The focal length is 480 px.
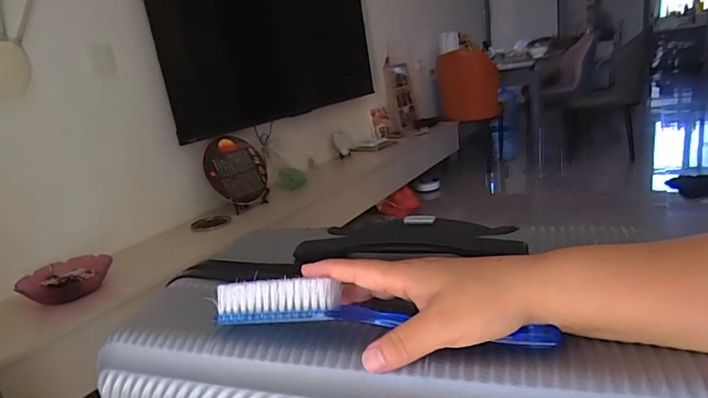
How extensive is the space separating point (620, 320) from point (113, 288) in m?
1.71

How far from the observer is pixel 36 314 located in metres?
1.47

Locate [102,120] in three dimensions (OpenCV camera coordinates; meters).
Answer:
(-1.004, -0.315, 1.909)

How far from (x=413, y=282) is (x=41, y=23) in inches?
71.77

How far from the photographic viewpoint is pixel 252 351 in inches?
13.76

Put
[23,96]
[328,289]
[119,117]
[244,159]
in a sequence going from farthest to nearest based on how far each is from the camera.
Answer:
[244,159], [119,117], [23,96], [328,289]

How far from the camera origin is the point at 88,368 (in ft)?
4.20

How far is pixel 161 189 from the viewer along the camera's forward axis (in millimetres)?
2134

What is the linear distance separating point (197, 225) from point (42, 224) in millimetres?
579

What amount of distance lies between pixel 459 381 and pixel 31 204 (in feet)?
6.42

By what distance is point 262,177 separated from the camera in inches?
96.55

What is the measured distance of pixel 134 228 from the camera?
2.09 meters

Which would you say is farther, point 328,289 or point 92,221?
point 92,221

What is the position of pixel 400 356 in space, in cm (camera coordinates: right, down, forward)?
(2.8, 9.7, 29.6)

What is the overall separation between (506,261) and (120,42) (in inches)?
83.81

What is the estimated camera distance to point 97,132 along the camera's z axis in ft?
6.24

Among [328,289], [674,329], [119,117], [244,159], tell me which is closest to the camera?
[674,329]

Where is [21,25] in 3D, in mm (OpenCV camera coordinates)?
(-1079, -562, 1555)

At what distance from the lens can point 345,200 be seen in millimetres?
2657

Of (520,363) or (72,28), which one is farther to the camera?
(72,28)

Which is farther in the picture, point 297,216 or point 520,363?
point 297,216

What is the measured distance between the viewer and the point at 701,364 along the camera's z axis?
0.27m

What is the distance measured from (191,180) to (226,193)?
6.61 inches
